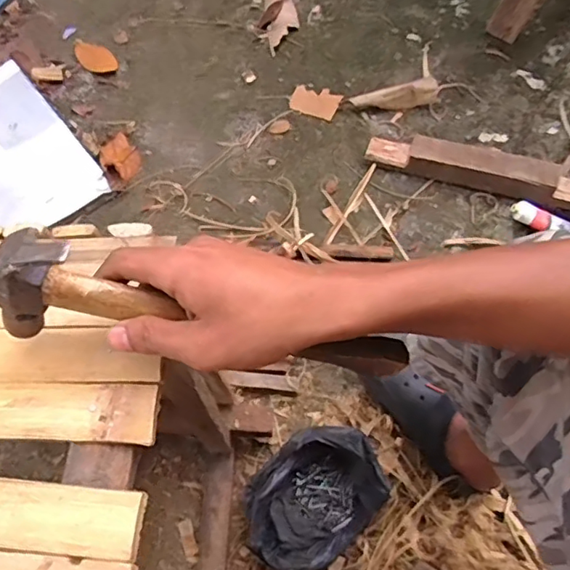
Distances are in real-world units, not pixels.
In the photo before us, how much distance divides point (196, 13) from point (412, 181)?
0.611 m

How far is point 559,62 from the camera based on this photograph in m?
1.217

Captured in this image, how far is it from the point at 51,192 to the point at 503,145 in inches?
33.68

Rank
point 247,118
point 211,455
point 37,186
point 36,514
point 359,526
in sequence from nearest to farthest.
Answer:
1. point 36,514
2. point 359,526
3. point 211,455
4. point 37,186
5. point 247,118

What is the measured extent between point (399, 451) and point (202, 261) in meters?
0.611

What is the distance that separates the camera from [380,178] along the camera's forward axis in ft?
3.417

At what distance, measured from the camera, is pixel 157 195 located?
1017mm

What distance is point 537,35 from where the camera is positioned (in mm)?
1225

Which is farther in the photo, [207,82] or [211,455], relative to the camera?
[207,82]

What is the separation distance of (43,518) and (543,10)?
1387 millimetres

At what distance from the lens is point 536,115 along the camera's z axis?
112.9 cm

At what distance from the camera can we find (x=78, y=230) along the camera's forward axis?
397 mm

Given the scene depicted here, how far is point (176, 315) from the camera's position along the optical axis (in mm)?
315

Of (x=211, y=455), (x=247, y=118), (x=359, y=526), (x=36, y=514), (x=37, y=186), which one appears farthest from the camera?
(x=247, y=118)

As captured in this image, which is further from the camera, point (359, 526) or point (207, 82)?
point (207, 82)

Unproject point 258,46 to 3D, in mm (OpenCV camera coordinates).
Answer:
(-55, -503, 1181)

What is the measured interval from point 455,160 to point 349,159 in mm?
191

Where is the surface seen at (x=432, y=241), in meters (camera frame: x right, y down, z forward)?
(0.258, -0.076, 0.985)

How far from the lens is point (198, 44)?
1.183 meters

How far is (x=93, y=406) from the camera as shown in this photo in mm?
336

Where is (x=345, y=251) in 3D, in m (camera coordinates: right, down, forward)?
(0.101, -0.055, 0.929)

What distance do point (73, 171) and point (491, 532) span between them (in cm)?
91.5

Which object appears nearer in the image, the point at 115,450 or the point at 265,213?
the point at 115,450
